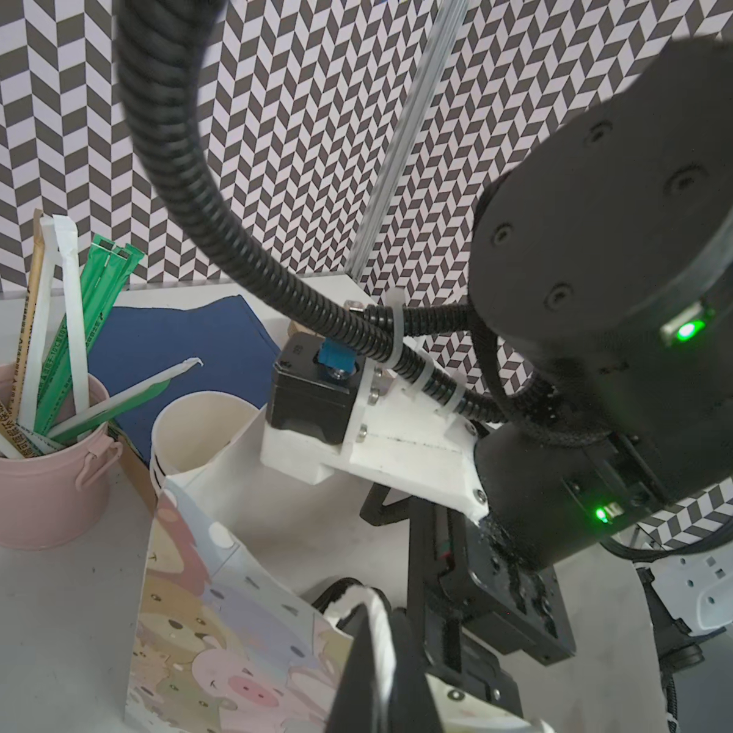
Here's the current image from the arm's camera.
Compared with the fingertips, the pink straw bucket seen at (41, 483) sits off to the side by 9 in left.
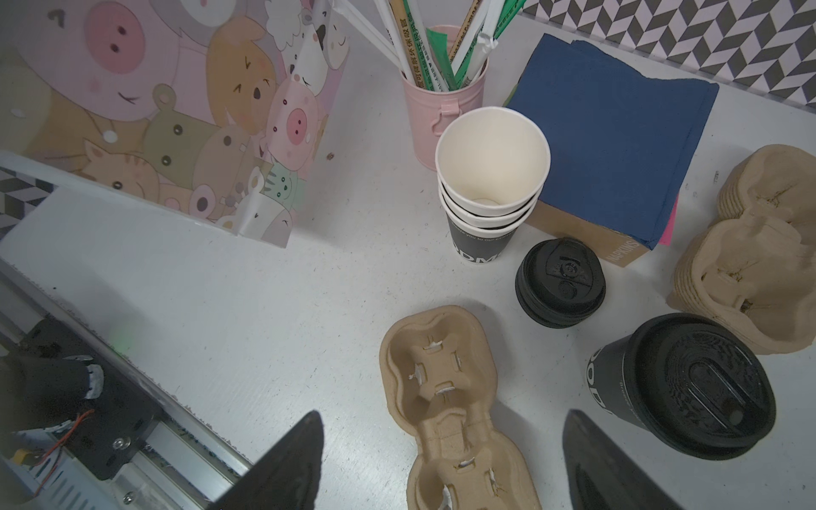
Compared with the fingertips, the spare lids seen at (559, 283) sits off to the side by 5 in right.
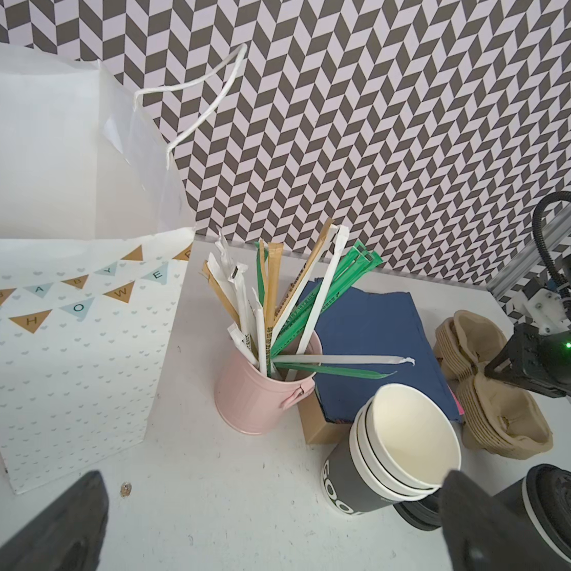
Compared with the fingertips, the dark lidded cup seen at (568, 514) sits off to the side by 12 in right.
